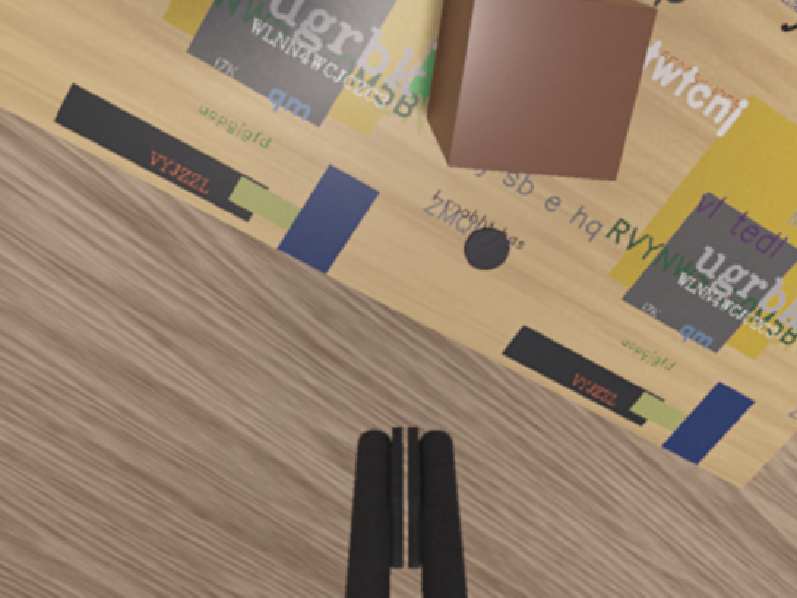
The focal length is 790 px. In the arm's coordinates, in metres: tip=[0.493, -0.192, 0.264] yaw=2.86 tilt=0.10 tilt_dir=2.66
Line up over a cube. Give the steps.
Cube: pixel (535, 75)
Spot straight below the gripper: (350, 96)
Offset right in the image ≈ 0.060 m
Offset up in the image ≈ 0.020 m
Image right, in the arm's axes = (cos(yaw), sin(yaw)) = (cos(2.86), sin(2.86)) = (-0.961, 0.278)
Image up, in the arm's axes = (-sin(yaw), cos(yaw)) = (-0.278, -0.961)
Move = offset right × image right + offset up × image up = 0.060 × (-0.961, 0.278) + 0.020 × (-0.278, -0.961) = (-0.063, -0.003) m
Goal = tip + move = (0.493, -0.192) + (-0.063, -0.003) = (0.430, -0.195) m
Length of the move = √((-0.063)² + (-0.003)²) = 0.063 m
Lined up before the move (within 0.02 m)? 0.063 ≥ 0.02, so no
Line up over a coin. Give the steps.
Coin: pixel (486, 249)
Spot straight below the gripper: (350, 96)
Offset right in the image ≈ 0.058 m
Offset up in the image ≈ -0.070 m
Image right, in the arm's axes = (cos(yaw), sin(yaw)) = (cos(2.86), sin(2.86)) = (-0.961, 0.278)
Image up, in the arm's axes = (-sin(yaw), cos(yaw)) = (-0.278, -0.961)
Move = offset right × image right + offset up × image up = 0.058 × (-0.961, 0.278) + (-0.070) × (-0.278, -0.961) = (-0.036, 0.083) m
Goal = tip + move = (0.493, -0.192) + (-0.036, 0.083) = (0.457, -0.109) m
Length of the move = √((-0.036)² + 0.083²) = 0.090 m
Lined up before the move (within 0.02 m)? 0.090 ≥ 0.02, so no
